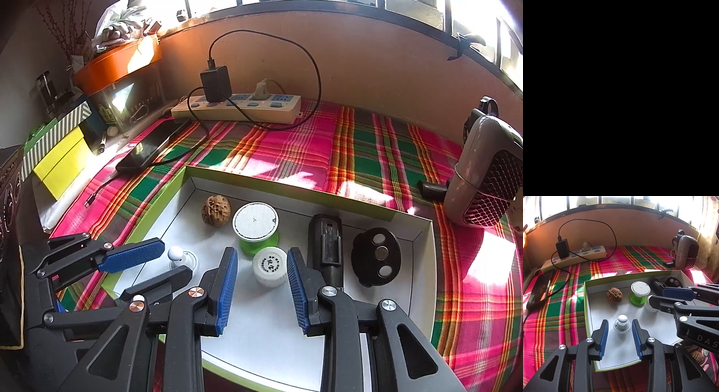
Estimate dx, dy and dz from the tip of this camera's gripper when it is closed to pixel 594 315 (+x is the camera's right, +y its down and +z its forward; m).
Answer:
(-0.044, -0.005, 0.024)

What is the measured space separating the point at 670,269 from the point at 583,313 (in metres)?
0.289

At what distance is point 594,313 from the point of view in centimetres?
15.5

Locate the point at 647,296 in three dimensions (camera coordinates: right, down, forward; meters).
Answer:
(0.055, 0.005, 0.184)

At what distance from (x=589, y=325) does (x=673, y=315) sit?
0.151m

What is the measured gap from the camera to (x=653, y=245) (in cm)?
43.5

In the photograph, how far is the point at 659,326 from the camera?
0.143 m

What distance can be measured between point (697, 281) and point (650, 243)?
307 millimetres

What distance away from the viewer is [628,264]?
275mm

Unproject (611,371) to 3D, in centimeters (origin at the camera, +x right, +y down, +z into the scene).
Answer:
(-1.2, 10.5, 9.4)

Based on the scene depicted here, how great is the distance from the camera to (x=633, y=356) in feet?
0.360

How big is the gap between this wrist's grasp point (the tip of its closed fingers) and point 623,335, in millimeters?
23

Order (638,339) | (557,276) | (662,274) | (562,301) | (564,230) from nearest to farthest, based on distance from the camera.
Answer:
(638,339) → (562,301) → (662,274) → (557,276) → (564,230)

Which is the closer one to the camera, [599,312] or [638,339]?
[638,339]

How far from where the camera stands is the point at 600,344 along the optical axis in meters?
0.072

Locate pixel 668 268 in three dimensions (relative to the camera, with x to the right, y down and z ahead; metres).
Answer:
(0.165, -0.092, 0.285)

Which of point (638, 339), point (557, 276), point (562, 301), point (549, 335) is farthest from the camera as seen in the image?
point (557, 276)

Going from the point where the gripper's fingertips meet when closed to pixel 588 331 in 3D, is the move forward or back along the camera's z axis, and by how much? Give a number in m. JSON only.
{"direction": "back", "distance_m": 0.027}

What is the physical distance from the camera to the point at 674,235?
0.396 m

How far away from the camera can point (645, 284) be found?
0.163 m

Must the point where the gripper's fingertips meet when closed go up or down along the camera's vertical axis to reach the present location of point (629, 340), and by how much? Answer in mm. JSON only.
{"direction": "down", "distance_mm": 28}

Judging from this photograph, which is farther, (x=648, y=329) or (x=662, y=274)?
(x=662, y=274)

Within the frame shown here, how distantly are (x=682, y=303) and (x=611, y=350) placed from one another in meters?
0.113

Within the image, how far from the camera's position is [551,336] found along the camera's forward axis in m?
0.119

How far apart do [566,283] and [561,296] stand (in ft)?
0.151

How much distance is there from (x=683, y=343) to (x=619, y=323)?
0.386ft

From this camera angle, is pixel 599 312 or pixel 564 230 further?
pixel 564 230
